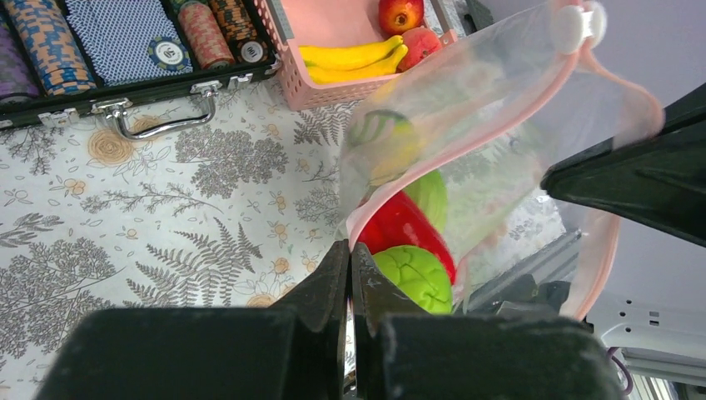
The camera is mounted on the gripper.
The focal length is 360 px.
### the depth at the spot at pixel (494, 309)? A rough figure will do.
Its depth is about 23 inches.

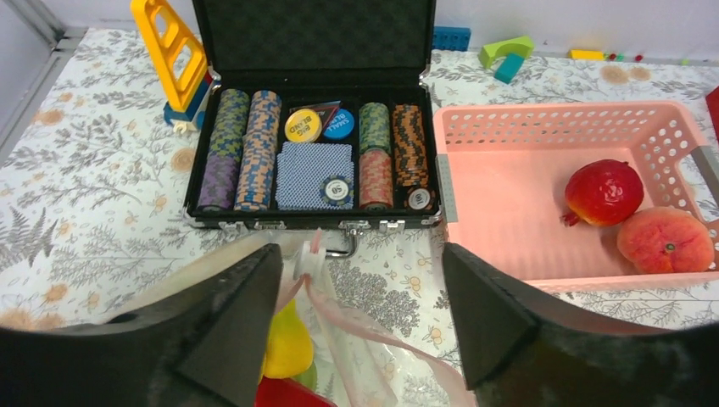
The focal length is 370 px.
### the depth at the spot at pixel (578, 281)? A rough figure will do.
Its depth is about 13 inches.

